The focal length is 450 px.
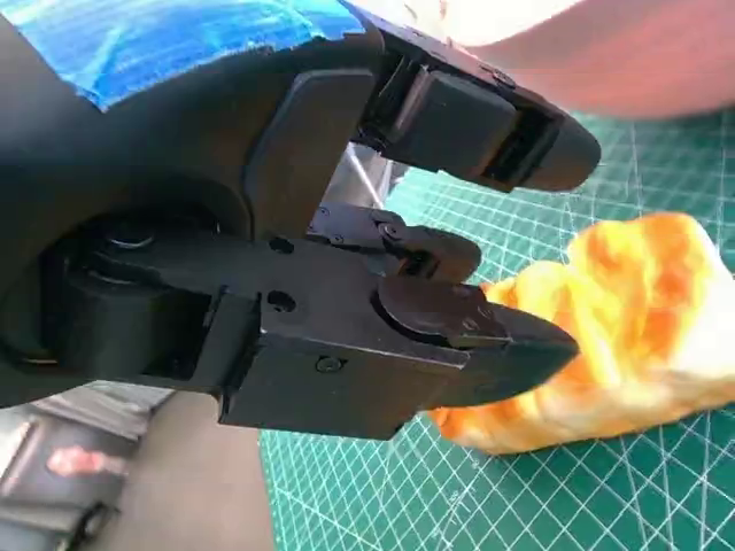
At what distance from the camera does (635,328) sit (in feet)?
0.394

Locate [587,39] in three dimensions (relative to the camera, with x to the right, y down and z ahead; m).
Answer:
(0.065, -0.070, 0.130)

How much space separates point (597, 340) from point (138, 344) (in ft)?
0.383

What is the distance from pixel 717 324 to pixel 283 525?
238mm

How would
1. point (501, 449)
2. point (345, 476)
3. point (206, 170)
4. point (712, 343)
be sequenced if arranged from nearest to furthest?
point (206, 170) < point (712, 343) < point (501, 449) < point (345, 476)

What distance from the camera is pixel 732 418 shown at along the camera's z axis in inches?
4.85

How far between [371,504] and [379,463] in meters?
0.019

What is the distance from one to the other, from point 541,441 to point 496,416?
0.018m

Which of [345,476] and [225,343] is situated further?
[345,476]

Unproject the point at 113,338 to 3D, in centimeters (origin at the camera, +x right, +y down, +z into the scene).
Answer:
(-3.4, 0.8, 6.0)

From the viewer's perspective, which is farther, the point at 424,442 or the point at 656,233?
the point at 424,442

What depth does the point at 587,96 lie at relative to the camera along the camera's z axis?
160mm

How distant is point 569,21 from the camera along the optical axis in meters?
0.126

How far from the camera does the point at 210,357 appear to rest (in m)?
0.067

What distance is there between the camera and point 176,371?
6.9 centimetres

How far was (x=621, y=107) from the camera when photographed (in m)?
0.161

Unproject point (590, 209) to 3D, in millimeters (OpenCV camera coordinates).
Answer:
(104, -32, 207)

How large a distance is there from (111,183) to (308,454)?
25.3 centimetres

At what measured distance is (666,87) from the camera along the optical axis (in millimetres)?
143

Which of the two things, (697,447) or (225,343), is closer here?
(225,343)

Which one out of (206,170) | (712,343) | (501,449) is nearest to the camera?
(206,170)

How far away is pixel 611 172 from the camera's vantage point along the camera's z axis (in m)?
0.209

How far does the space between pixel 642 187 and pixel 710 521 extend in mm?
130
